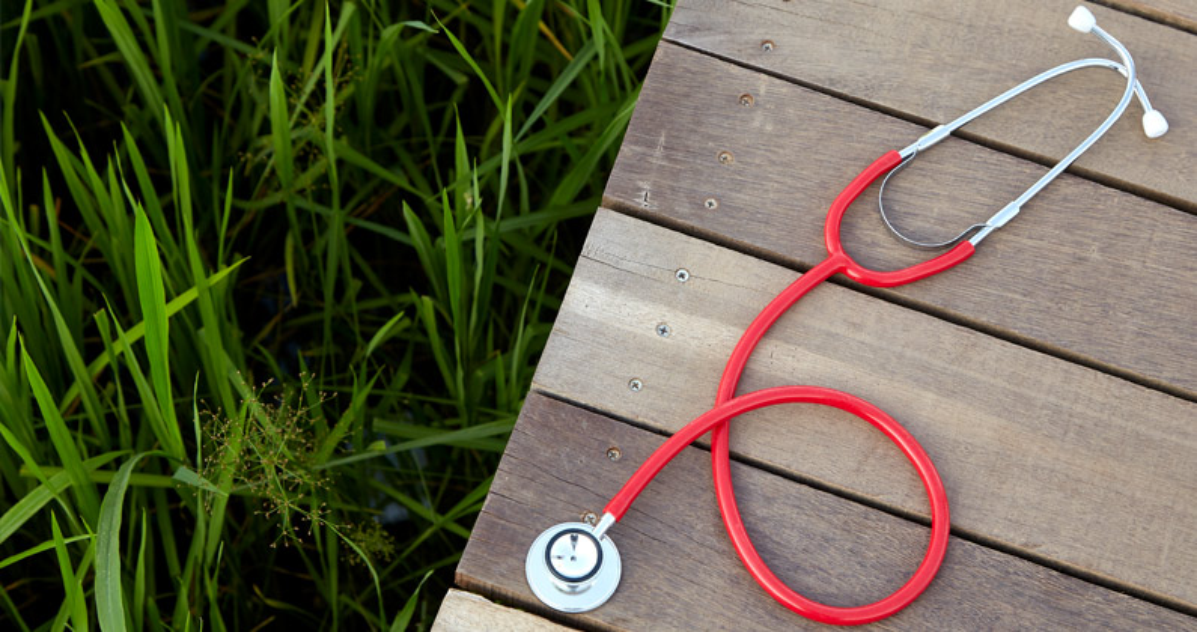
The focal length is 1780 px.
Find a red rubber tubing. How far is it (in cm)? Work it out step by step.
Position in the image: (812, 396)
Endpoints: (785, 604), (875, 161)
Span in pixels = sqrt((875 - 785)^2 + (604 - 161)^2) = 452 px
Physical span: about 24.2 cm
Depth = focal length * physical span / span in pixels = 1780 * 24.2 / 452 = 95.3 cm
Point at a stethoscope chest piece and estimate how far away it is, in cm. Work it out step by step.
Position in the image: (572, 568)
Endpoints: (527, 559), (618, 577)
Span in pixels = sqrt((618 - 527)^2 + (577 - 559)^2) = 93 px
Physical span: about 4.8 cm
Depth = focal length * physical span / span in pixels = 1780 * 4.8 / 93 = 91.9 cm
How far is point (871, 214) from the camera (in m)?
1.036
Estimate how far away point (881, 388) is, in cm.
98.9
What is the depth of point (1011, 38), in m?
1.107
